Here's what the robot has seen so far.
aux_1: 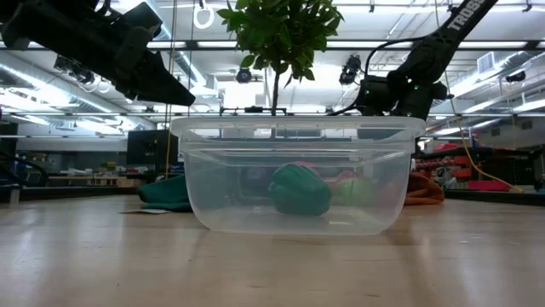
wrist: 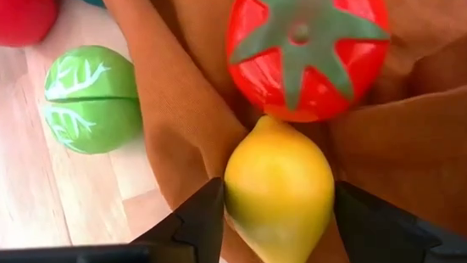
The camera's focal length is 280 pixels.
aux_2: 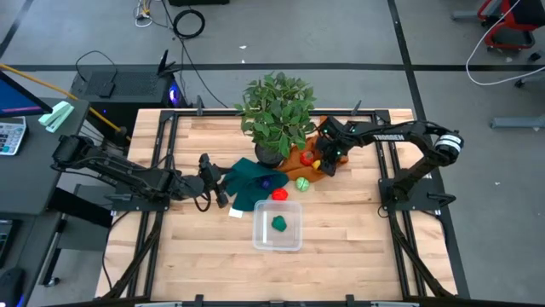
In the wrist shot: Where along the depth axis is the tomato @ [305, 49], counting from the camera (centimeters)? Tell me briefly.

It's roughly 7.5 cm from the lens.

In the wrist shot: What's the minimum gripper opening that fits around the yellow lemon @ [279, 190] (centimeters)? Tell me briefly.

roughly 4.1 cm

